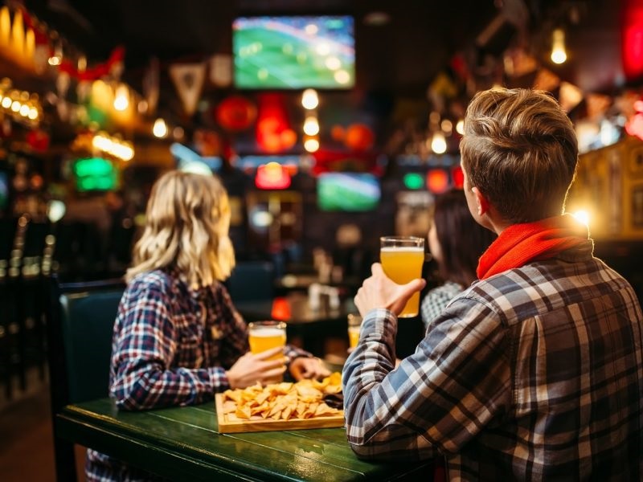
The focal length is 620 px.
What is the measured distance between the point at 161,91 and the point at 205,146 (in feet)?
14.3

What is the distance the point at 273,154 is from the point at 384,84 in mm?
8385

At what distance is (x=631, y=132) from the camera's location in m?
4.45

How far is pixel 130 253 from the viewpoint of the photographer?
811 cm

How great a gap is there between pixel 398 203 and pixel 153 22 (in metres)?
13.2

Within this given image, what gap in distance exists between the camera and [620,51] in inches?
237

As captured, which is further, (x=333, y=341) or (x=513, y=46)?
(x=333, y=341)

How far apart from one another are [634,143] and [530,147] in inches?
152

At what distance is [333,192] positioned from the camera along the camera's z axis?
18391 millimetres

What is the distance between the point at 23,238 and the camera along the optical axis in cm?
555

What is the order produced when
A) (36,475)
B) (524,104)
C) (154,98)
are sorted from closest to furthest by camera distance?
(524,104)
(36,475)
(154,98)

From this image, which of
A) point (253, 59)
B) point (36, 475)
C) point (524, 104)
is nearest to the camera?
point (524, 104)

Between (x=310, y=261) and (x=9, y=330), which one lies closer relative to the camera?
(x=9, y=330)

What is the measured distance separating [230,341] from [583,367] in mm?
1429

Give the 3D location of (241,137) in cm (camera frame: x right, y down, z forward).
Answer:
(-198, -256, 1545)

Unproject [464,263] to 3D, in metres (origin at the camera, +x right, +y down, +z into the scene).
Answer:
(0.54, 0.08, 2.36)

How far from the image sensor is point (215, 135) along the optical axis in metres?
12.9

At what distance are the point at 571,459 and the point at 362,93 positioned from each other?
28.7ft

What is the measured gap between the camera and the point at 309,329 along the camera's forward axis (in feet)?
11.6

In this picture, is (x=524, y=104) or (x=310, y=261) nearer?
(x=524, y=104)

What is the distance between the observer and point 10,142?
948 centimetres

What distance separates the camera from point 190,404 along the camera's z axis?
5.78 feet

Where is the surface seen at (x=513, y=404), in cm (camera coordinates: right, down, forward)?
(35, 30, 113)
